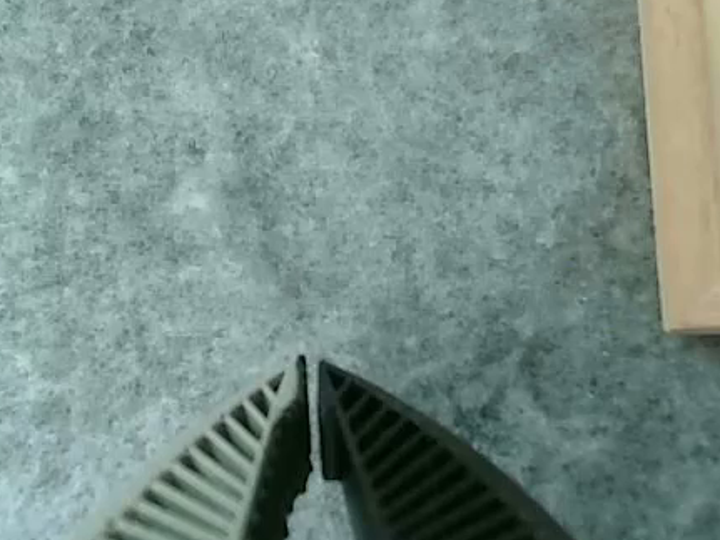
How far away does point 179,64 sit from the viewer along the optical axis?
17.3 cm

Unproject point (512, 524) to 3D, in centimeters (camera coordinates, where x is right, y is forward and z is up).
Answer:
(1.8, 8.9, -3.0)

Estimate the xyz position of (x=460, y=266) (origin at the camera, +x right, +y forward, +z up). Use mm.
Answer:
(20, 151, 1)

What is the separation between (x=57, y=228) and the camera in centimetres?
16.9

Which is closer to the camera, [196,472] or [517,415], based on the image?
[196,472]

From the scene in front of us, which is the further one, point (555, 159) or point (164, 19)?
point (164, 19)

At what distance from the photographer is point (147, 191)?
168 millimetres

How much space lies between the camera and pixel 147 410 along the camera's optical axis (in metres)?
0.156

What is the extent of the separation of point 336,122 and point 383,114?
1.0 centimetres

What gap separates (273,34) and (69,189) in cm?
5.7

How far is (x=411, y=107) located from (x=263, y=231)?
41 mm

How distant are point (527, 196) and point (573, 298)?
0.90 inches

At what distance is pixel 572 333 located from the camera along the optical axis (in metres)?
0.144

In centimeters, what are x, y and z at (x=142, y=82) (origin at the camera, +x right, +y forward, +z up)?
(-4.9, 17.4, 4.2)

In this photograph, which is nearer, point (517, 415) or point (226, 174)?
point (517, 415)

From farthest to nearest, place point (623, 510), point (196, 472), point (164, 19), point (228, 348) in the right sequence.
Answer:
1. point (164, 19)
2. point (228, 348)
3. point (623, 510)
4. point (196, 472)

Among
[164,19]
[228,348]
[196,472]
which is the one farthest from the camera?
[164,19]

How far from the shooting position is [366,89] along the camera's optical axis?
16.4 centimetres

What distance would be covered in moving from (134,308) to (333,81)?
6.5 cm

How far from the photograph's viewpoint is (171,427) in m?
0.154

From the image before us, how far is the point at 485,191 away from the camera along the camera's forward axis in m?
0.154

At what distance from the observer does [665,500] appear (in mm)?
135

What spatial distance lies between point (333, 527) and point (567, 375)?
0.175 feet
